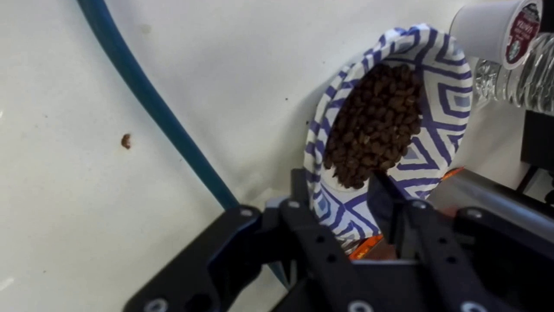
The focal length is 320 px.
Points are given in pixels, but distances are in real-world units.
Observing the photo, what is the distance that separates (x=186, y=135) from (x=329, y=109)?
7.6 cm

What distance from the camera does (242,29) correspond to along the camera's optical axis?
16.6cm

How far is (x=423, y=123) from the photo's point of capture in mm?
243

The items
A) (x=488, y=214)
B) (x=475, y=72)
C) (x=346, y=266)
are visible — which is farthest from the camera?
(x=475, y=72)

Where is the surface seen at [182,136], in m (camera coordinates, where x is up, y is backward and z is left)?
(0.009, -0.145, 0.044)

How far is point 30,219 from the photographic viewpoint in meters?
0.149

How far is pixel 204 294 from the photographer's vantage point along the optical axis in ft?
0.272

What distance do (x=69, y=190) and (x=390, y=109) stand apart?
201 mm

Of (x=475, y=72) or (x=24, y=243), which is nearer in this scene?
(x=24, y=243)

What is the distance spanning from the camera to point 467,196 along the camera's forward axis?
0.320 meters

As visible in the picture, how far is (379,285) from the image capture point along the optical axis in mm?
86

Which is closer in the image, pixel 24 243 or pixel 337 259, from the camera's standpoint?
pixel 337 259

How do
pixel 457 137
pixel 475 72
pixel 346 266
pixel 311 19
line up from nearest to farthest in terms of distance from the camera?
pixel 346 266 → pixel 311 19 → pixel 457 137 → pixel 475 72

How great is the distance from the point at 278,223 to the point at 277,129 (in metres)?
0.094

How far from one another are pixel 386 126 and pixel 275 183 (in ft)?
0.299

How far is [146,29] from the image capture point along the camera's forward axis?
143mm

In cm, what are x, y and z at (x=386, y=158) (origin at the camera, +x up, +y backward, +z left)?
(-0.1, -24.6, -8.3)

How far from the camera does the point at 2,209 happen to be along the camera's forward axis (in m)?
0.142

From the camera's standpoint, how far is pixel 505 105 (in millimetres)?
365

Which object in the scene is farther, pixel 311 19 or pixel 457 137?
pixel 457 137

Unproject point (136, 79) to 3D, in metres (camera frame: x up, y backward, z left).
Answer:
(0.031, -0.128, 0.057)

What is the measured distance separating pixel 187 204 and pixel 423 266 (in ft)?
0.458

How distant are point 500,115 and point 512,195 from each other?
0.105 metres
